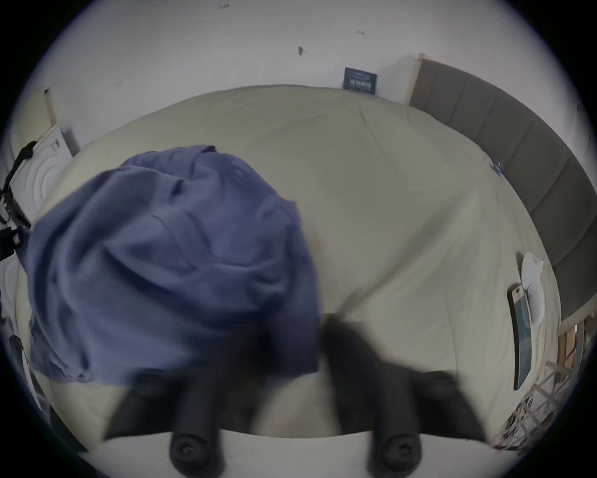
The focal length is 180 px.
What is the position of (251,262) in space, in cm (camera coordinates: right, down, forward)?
(-3.3, 1.6, 11.8)

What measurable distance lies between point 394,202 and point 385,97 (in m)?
0.97

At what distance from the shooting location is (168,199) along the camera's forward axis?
0.456 feet

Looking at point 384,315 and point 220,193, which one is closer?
point 384,315

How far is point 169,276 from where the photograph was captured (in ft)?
0.34

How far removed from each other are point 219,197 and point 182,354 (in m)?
0.13

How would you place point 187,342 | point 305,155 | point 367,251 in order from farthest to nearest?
1. point 305,155
2. point 367,251
3. point 187,342

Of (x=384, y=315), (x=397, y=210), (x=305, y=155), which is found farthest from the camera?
(x=305, y=155)

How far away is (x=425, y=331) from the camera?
0.10 m

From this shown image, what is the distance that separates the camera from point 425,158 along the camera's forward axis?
24.2 centimetres

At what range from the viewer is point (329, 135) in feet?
0.81

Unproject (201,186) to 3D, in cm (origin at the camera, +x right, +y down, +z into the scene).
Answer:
(-9.3, -5.0, 14.8)

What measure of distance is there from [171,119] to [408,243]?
0.60m

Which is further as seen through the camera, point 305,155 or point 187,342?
point 305,155

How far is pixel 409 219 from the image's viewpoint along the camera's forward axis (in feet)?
0.53

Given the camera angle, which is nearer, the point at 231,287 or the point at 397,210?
the point at 231,287

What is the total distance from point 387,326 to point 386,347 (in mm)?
15

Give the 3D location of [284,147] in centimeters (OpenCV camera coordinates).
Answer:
(-1.9, -12.1, 21.4)

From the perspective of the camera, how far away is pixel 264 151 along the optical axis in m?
0.21

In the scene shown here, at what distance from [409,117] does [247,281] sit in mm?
632

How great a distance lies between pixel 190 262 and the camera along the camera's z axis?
0.11m

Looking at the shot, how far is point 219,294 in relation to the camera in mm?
104

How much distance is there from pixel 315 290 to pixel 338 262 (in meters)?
0.03
